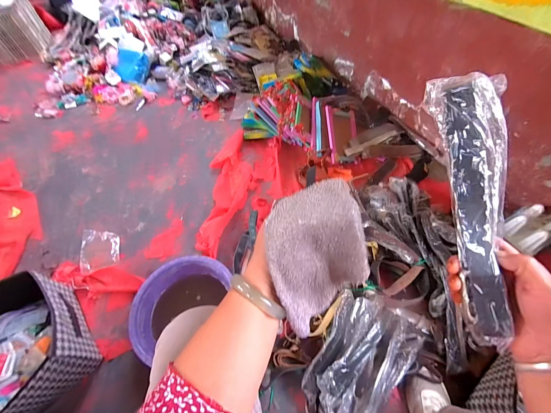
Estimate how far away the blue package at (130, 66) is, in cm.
151.1
